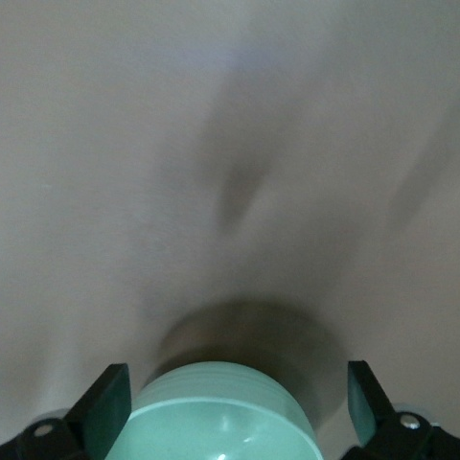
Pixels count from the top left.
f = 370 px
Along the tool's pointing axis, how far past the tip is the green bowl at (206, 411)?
Around 8.1 centimetres.
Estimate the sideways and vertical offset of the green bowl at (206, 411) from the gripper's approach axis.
Left by 2.8 centimetres; down by 7.3 centimetres.
